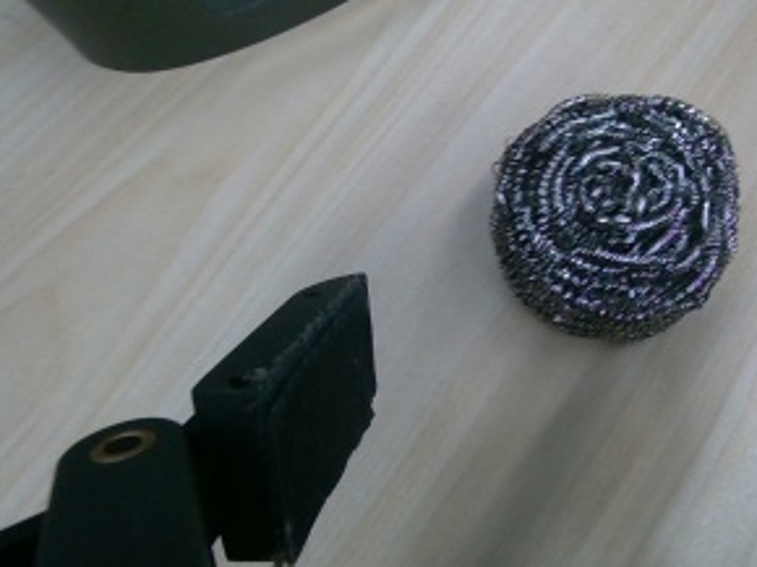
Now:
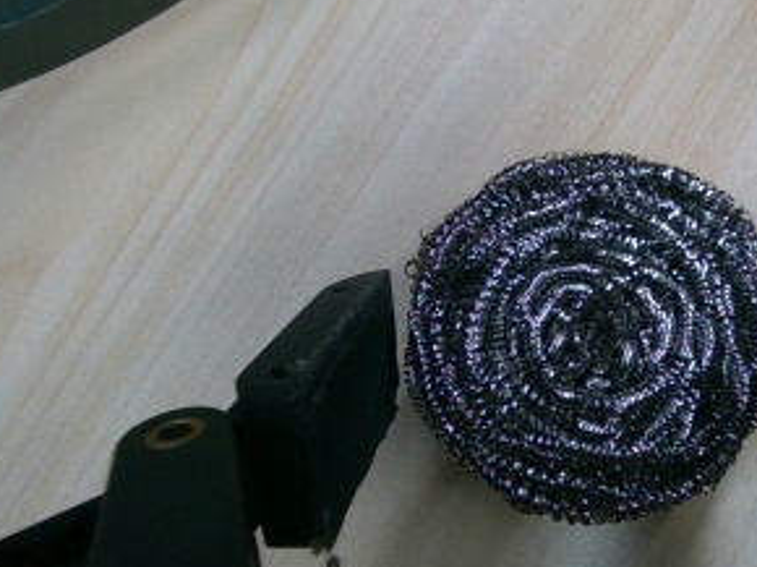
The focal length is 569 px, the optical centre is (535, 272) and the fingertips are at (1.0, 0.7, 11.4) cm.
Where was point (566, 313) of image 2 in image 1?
[603, 177]
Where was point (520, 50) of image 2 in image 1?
[571, 52]
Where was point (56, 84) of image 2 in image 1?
[242, 59]
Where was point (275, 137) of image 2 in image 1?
[393, 99]
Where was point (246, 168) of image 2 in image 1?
[371, 119]
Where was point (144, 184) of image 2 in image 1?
[297, 127]
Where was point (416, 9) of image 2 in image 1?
[498, 21]
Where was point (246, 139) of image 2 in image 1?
[372, 100]
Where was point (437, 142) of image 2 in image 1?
[509, 108]
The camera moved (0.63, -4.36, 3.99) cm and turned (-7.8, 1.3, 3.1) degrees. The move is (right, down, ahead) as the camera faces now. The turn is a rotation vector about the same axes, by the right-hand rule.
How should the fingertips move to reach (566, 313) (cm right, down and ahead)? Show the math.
In image 1: (603, 177)
Lens distortion: small
Corrected for the turn = (603, 177) rotated by (7.8, -1.3, -3.1) degrees = (584, 92)
Shift in y = 92 - 313 = -221 px
Pixels from centre = 92 - 272 = -180 px
Depth = (focal length × move down - pixels from centre × move ahead) / shift = (569 × (-4.36) - (-180) × 3.99) / (-221) = (-2480.84 - (-718.2)) / (-221) = -1762.64 / (-221) = 8.0 cm
Right of the camera = (x - centre x) × depth / focal length = (566 - 535) × 8.0 / 569 = 0.4 cm
Down from the camera = (y - centre y) × depth / focal length = (313 - 272) × 8.0 / 569 = 0.6 cm
From the fingertips = (right, down, depth) - fingertips = (0.4, 0.6, 8.0) - (1.0, 0.7, 11.4) = (-0.6, -0.1, -3.4) cm
Between the fingers? maybe
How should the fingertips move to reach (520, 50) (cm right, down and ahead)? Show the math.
In image 1: (571, 52)
Lens distortion: small
Corrected for the turn = (571, 52) rotated by (7.8, -1.3, -3.1) degrees = (545, -44)
Shift in y = -44 - 50 = -94 px
Pixels from centre = -44 - 272 = -316 px
Depth = (focal length × move down - pixels from centre × move ahead) / shift = (569 × (-4.36) - (-316) × 3.99) / (-94) = (-2480.84 - (-1260.84)) / (-94) = -1220 / (-94) = 13.0 cm
Right of the camera = (x - centre x) × depth / focal length = (520 - 535) × 13.0 / 569 = -0.3 cm
Down from the camera = (y - centre y) × depth / focal length = (50 - 272) × 13.0 / 569 = -5.1 cm
From the fingertips = (right, down, depth) - fingertips = (-0.3, -5.1, 13.0) - (1.0, 0.7, 11.4) = (-1.3, -5.8, 1.6) cm
Between the fingers? no
